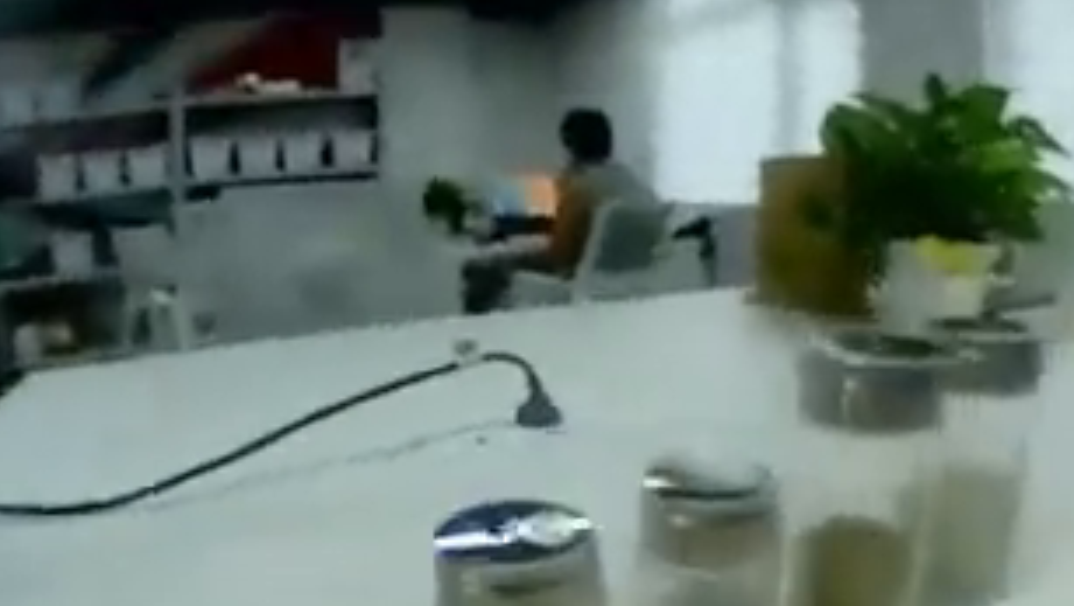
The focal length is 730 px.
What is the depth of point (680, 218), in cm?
418.5
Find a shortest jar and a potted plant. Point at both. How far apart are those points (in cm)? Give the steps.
Shortest jar: pixel (708, 583), depth ≈ 20.9 cm
Potted plant: pixel (946, 180), depth ≈ 87.9 cm
Gap across the image ≈ 50.8 cm
Depth gap = 87.9 - 20.9 = 67.0 cm
Total distance = √(gap across the image² + depth gap²) = √(50.8² + 67.0²) = 84.1 cm
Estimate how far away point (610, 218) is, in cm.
260.3
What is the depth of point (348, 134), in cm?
457.1
